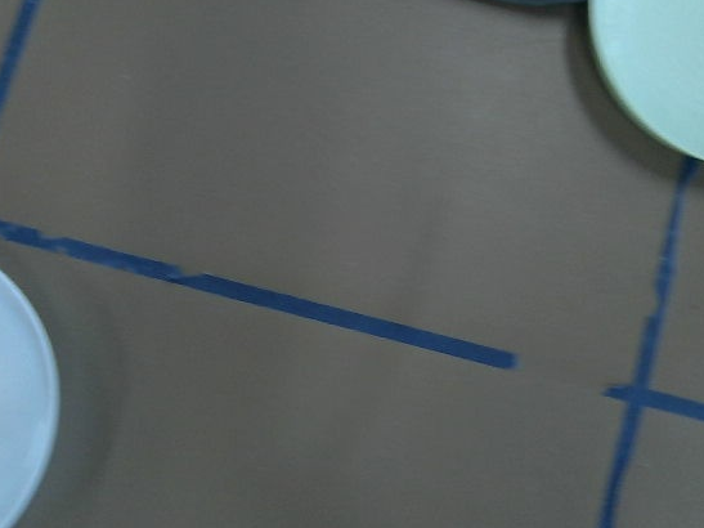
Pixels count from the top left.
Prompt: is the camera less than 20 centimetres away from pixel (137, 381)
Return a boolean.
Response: False

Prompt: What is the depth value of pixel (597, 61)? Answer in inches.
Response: ~13.5 inches.

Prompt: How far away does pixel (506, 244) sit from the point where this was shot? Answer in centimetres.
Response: ~34.3 centimetres.

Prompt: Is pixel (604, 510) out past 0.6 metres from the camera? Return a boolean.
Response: False

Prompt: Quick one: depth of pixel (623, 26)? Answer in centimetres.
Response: ~35.1 centimetres.

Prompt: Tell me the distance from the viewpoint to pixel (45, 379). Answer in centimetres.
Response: ~32.0 centimetres.

